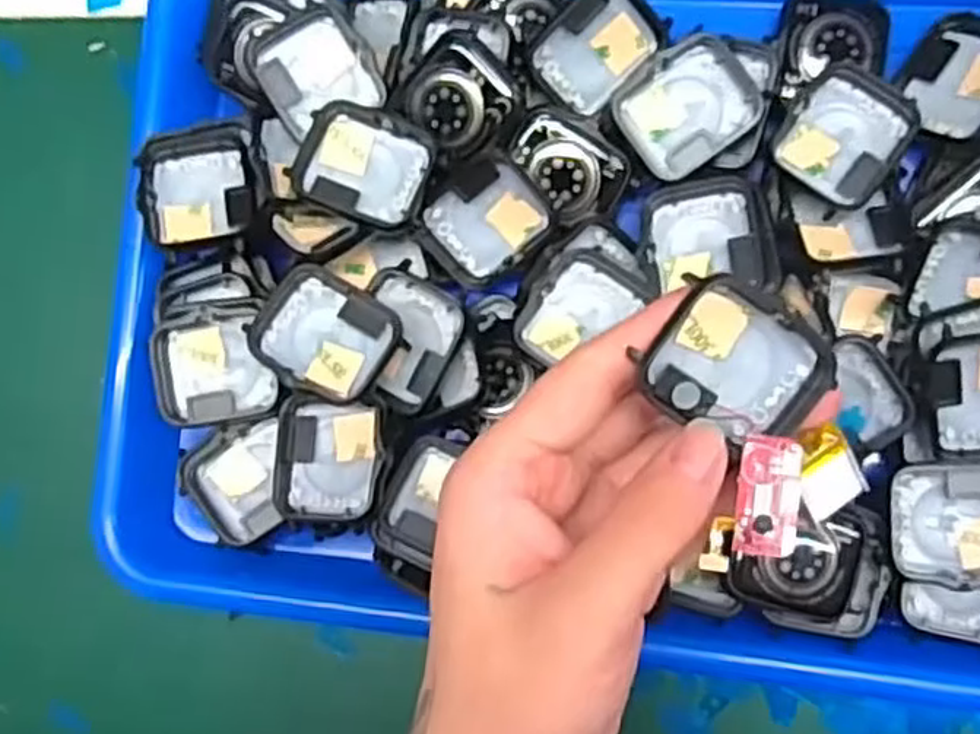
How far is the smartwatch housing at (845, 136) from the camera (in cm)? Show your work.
Edge pixels: (878, 79), (807, 190)
Real size ~ 4.3 cm
Apparent size = sqrt((878 - 807)**2 + (190 - 79)**2) = 132 px
Focal length ~ 950 px
Distance = focal length * real size / apparent size = 950 * 4.3 / 132 = 30.9 cm
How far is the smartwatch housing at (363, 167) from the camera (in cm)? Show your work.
Edge pixels: (301, 145), (423, 197)
Real size ~ 4.5 cm
Apparent size = sqrt((423 - 301)**2 + (197 - 145)**2) = 133 px
Distance = focal length * real size / apparent size = 950 * 4.5 / 133 = 32.1 cm
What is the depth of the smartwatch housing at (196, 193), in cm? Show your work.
Edge pixels: (196, 126), (196, 246)
Real size ~ 4.2 cm
Apparent size = 246 - 126 = 120 px
Distance = focal length * real size / apparent size = 950 * 4.2 / 120 = 33.2 cm
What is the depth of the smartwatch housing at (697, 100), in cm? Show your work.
Edge pixels: (629, 146), (742, 64)
Real size ~ 4.7 cm
Apparent size = sqrt((742 - 629)**2 + (146 - 64)**2) = 140 px
Distance = focal length * real size / apparent size = 950 * 4.7 / 140 = 31.9 cm
